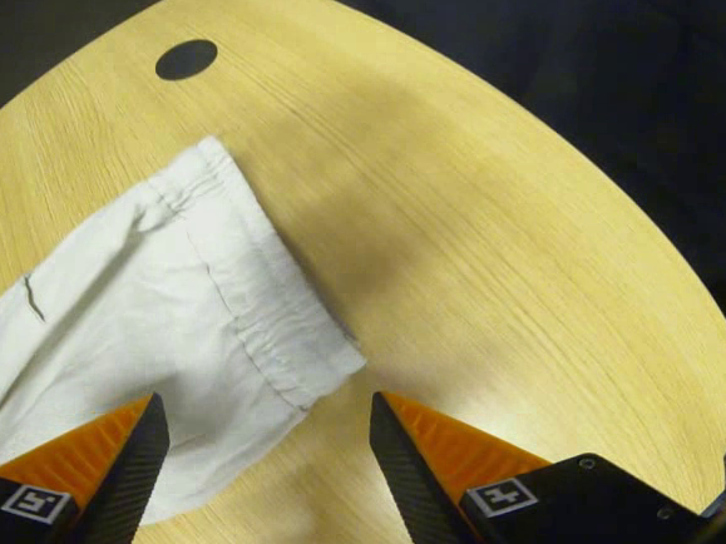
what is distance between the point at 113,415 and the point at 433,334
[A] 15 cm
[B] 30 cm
[A] 15 cm

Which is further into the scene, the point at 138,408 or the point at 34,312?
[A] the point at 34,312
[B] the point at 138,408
[A] the point at 34,312

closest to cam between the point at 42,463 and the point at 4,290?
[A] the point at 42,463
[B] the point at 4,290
[A] the point at 42,463

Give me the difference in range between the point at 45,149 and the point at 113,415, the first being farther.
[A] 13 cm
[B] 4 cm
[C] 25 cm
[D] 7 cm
[A] 13 cm

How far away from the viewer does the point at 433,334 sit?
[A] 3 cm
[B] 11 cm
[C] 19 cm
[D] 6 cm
[C] 19 cm

